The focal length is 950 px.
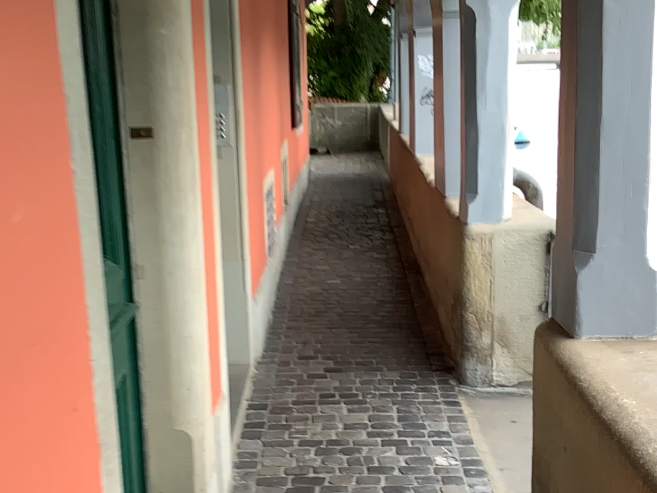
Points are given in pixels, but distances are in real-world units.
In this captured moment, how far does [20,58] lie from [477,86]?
3.22m

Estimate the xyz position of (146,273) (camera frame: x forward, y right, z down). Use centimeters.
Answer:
(284, -55, 8)

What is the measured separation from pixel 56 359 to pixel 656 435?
3.70 feet

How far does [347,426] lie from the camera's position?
3910 mm

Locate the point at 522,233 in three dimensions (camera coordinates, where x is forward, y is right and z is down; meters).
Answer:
(4.28, 0.87, -0.05)

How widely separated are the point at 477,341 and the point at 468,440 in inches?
29.1

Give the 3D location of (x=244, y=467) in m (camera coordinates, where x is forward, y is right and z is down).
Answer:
(3.51, -0.31, 0.82)

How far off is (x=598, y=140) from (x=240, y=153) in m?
2.20

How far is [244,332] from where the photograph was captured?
462cm

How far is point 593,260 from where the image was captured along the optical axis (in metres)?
2.45

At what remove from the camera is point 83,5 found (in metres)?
2.27

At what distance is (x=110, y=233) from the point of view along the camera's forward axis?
1.78 metres

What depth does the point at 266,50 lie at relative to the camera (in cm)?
501

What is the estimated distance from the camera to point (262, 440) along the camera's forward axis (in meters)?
3.78

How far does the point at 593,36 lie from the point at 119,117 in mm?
1203

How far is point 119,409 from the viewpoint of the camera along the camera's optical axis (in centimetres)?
253

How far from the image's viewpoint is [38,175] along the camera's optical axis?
1276 mm
